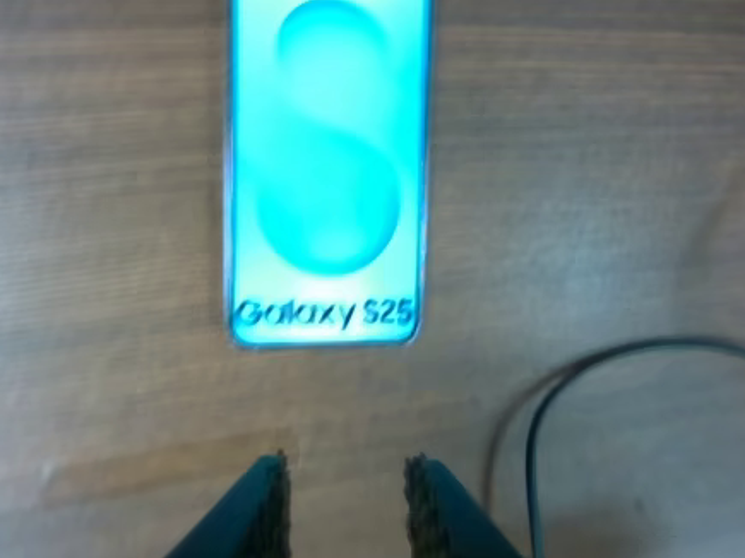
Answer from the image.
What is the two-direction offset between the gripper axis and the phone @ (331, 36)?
Left 0.008 m and up 0.067 m.
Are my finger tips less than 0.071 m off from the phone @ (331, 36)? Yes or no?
No.
